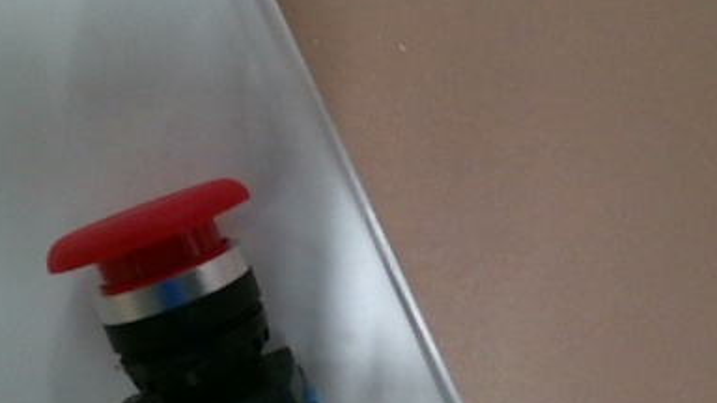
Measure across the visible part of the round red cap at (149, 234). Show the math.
Physical span ≈ 1.4 cm
Endpoints: (140, 206), (165, 278)
Span in pixels = √((165 − 140)² + (278 − 206)²) = 76 px
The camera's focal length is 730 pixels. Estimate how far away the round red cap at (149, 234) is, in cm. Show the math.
Distance from the camera = focal length × physical span ÷ span in pixels = 730 × 1.4 ÷ 76 = 13.4 cm
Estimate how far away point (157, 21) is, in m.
0.16
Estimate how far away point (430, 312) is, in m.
0.21
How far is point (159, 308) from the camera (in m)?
0.13
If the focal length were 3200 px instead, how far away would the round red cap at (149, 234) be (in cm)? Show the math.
Distance from the camera = focal length × physical span ÷ span in pixels = 3200 × 1.4 ÷ 76 = 58.9 cm
